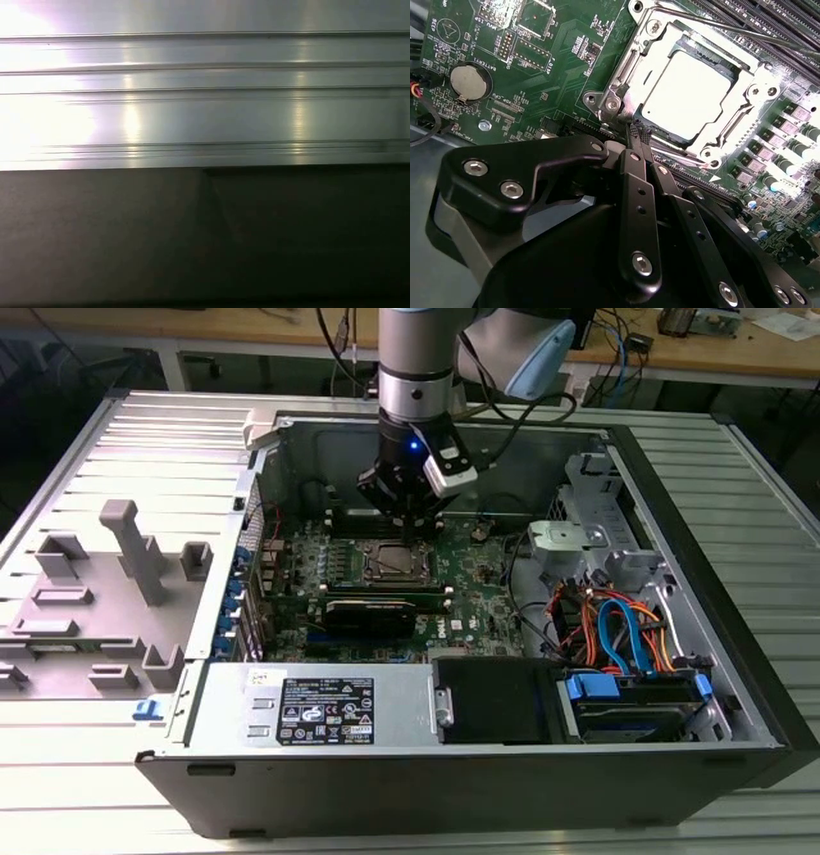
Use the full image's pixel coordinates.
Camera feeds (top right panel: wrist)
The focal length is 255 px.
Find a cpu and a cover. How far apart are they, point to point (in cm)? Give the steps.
Cpu: pixel (688, 86), depth ~ 14.3 cm
Cover: pixel (621, 71), depth ~ 14.1 cm
Offset in the image plane ~ 3.9 cm
Depth offset = 14.3 - 14.1 = 0.2 cm
Total distance = sqrt(offset in the image plane**2 + depth offset**2) = sqrt(3.9**2 + 0.2**2) = 3.9 cm
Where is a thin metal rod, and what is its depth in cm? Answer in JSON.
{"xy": [744, 32], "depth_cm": 13.4}
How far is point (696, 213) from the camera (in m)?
0.10
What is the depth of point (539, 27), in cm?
13.6
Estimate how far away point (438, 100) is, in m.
0.15
